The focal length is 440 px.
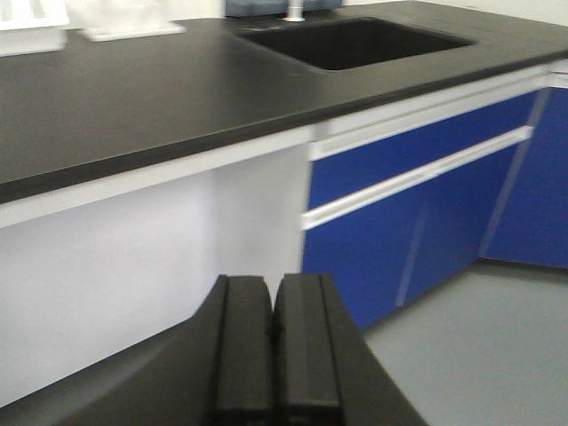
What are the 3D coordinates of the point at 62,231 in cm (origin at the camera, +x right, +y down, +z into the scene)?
(-43.4, 7.9, 91.2)

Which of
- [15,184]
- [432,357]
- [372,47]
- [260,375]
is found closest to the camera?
[260,375]

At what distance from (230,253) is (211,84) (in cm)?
50.0

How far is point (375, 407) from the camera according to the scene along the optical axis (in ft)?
0.231

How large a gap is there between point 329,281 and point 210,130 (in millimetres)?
495

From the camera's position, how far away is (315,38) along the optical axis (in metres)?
1.265

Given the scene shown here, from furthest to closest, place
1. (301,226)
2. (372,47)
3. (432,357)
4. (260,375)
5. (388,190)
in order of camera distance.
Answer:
(372,47)
(432,357)
(388,190)
(301,226)
(260,375)

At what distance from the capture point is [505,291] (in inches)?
55.39

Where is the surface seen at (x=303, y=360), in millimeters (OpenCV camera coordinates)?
(6, 32, 84)

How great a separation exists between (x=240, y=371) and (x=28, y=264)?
960 mm

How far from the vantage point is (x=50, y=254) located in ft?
3.011

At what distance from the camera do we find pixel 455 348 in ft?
3.976

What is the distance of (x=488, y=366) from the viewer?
3.817 ft

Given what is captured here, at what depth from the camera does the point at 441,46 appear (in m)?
1.168

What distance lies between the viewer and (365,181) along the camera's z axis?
2.819ft

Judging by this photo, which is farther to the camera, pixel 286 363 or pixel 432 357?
pixel 432 357

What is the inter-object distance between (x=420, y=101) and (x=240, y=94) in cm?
34.7

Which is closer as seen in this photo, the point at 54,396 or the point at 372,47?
the point at 54,396

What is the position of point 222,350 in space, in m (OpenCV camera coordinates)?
(-0.010, 0.032, 0.088)

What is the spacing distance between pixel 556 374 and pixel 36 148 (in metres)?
1.308

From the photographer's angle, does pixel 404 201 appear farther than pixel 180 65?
Yes

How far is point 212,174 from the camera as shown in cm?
106.6

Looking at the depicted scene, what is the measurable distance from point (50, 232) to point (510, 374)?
116.7 centimetres
